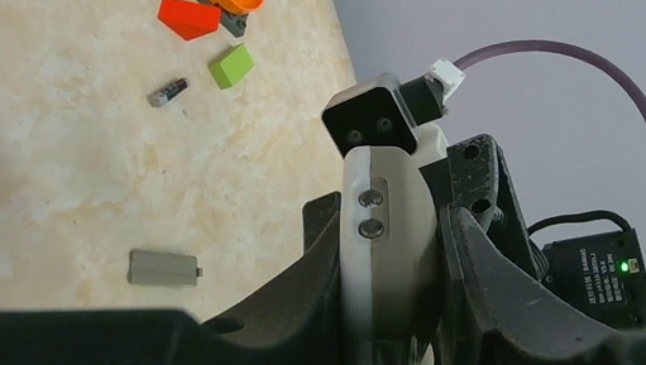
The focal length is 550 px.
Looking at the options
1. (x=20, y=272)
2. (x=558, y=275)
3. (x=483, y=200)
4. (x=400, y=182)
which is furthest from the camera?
(x=20, y=272)

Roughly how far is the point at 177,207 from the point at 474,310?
396 millimetres

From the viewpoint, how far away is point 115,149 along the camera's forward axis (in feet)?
1.364

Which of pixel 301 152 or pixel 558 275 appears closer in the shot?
pixel 558 275

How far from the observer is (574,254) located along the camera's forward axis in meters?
0.281

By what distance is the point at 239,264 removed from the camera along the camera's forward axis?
1.668 ft

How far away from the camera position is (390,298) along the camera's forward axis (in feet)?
0.346

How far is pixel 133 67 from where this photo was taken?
17.43 inches

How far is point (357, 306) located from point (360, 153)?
3.6 centimetres

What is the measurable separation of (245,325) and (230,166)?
45.2cm

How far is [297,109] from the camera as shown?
25.37 inches

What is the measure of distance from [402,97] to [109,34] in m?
0.257

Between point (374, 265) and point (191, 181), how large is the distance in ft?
1.271

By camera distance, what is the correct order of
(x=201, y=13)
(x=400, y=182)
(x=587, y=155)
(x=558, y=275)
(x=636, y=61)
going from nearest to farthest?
(x=400, y=182) < (x=558, y=275) < (x=201, y=13) < (x=636, y=61) < (x=587, y=155)

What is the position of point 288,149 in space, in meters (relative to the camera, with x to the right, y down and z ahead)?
(-0.035, -0.037, 0.615)

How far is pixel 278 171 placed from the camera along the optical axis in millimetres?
587

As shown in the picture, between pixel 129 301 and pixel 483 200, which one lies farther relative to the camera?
pixel 129 301

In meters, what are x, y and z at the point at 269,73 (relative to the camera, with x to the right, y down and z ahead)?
(-0.056, -0.119, 0.607)

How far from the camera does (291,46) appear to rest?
2.166ft

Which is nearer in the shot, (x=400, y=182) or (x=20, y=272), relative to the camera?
(x=400, y=182)

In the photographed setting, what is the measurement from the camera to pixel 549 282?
281 millimetres

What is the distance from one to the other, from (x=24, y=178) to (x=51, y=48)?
91 millimetres

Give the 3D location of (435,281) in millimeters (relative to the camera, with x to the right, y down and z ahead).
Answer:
(23, 20, 112)
